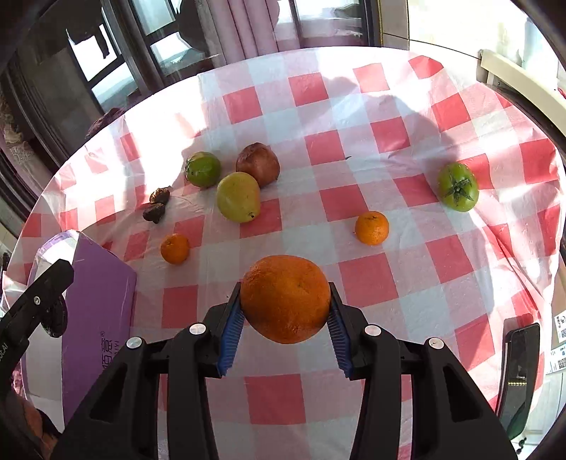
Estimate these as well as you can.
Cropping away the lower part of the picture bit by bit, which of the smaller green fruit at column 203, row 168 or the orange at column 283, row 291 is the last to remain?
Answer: The smaller green fruit.
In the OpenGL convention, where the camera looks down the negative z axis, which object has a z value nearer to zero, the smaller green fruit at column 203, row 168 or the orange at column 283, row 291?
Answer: The orange.
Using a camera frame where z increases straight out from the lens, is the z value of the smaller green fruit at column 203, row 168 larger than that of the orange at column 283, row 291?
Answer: Yes.
